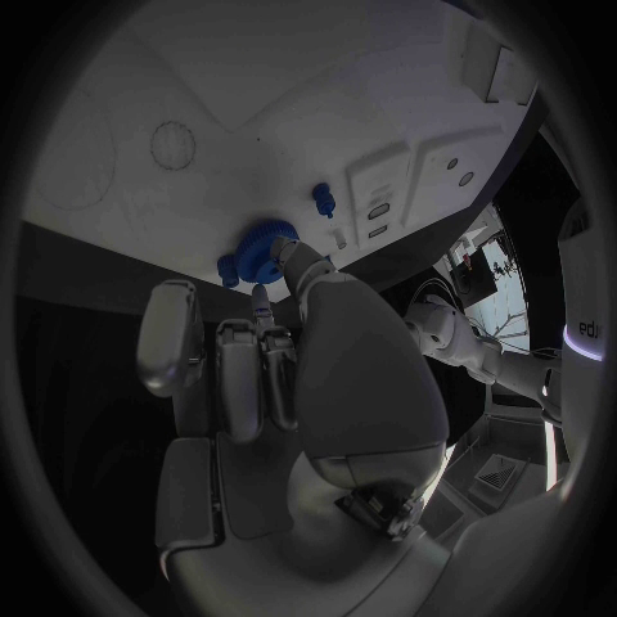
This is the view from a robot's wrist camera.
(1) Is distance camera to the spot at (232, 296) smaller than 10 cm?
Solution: No.
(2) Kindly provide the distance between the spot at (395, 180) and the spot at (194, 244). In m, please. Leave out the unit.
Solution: 0.170
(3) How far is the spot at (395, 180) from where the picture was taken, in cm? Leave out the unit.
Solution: 11.8
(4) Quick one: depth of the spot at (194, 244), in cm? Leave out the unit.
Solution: 11.8
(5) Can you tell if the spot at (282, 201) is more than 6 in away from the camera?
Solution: No.
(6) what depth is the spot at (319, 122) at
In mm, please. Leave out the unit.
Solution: 71
